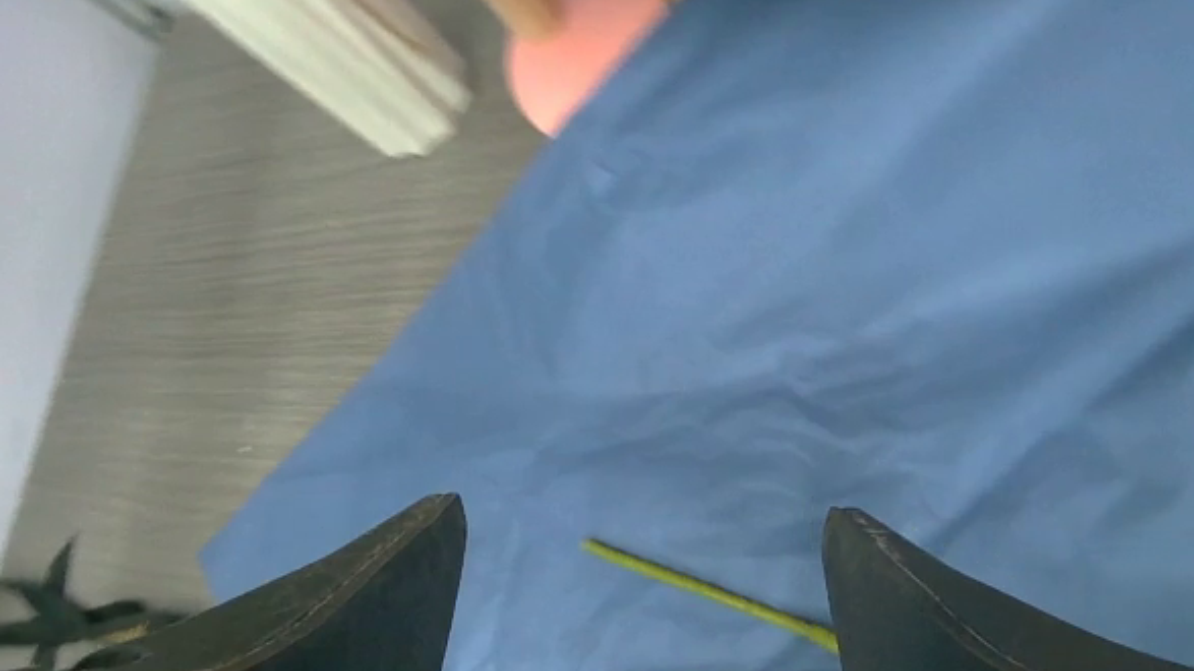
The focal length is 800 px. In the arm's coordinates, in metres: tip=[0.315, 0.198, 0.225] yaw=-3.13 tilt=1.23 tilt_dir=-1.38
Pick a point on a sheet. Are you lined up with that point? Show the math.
Sheet: at (920, 238)
Where the gripper would land if lowered straight down: (870, 616)
Error right in the image ≈ 0.038 m
Error up in the image ≈ 0.154 m
Image right, in the arm's axes = (cos(yaw), sin(yaw)) = (cos(-3.13), sin(-3.13)) = (-1.000, -0.012)
Image up, in the arm's axes = (-sin(yaw), cos(yaw)) = (0.012, -1.000)
Move = error right * image right + error up * image up = 0.038 * (-1.000, -0.012) + 0.154 * (0.012, -1.000) = (-0.036, -0.154) m
Goal = tip + move = (0.315, 0.198) + (-0.036, -0.154) = (0.279, 0.044) m
Length of the move = sqrt((-0.036)^2 + (-0.154)^2) = 0.158 m
Lined up (within 0.02 m)? 0.158 >= 0.02, so no
